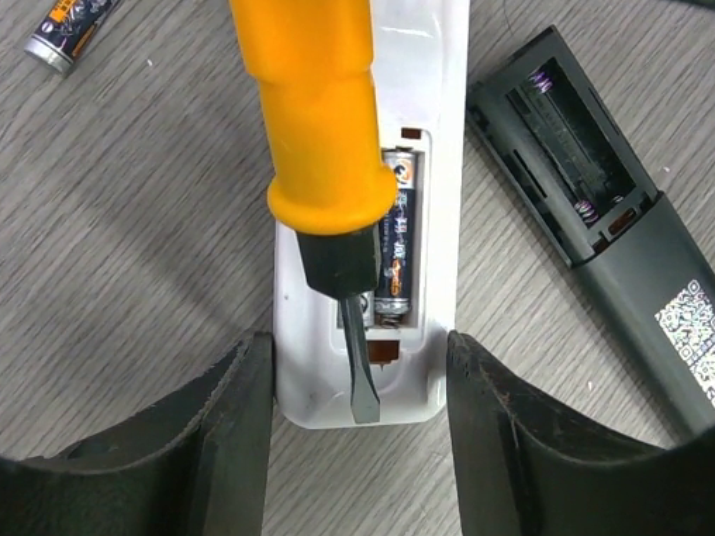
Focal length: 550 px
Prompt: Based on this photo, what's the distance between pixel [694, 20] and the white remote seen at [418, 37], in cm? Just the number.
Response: 11.1

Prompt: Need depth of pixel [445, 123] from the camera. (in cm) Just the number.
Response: 14.2

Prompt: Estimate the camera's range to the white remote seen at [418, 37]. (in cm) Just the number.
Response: 13.8

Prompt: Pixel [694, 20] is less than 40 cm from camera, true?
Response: yep

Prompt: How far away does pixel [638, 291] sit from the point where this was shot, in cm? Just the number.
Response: 16.4

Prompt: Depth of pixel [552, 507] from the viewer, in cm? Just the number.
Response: 6.3

